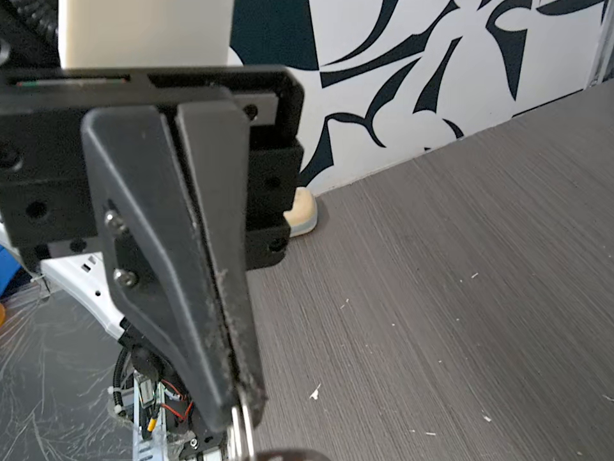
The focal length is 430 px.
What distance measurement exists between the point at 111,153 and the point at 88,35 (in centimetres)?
4.2

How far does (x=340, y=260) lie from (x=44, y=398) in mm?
460

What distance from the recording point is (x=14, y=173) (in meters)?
0.118

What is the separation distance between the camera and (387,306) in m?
0.558

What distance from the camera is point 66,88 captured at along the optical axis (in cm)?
12.2

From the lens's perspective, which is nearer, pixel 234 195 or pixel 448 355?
pixel 234 195

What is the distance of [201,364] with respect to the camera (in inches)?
3.69

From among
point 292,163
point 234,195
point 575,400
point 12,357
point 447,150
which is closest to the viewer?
point 234,195

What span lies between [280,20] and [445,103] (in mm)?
322

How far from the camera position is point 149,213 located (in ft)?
0.343

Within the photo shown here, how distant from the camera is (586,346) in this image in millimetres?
480

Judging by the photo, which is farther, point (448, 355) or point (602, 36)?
point (602, 36)

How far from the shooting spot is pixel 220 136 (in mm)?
125

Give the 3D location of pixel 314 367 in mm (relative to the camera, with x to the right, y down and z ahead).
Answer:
(7, 159, 513)

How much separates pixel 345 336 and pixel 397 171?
310 millimetres

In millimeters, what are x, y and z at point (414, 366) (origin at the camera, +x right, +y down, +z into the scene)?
(119, 149, 494)

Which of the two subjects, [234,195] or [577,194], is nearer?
[234,195]

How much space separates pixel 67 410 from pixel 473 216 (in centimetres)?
61.4

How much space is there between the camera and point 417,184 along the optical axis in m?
0.708

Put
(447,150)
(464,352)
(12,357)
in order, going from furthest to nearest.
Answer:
1. (447,150)
2. (12,357)
3. (464,352)

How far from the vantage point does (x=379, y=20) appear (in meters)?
0.681

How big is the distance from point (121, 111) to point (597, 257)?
1.935 ft

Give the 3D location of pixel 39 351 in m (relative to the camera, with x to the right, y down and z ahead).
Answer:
(-0.419, 0.176, 0.607)
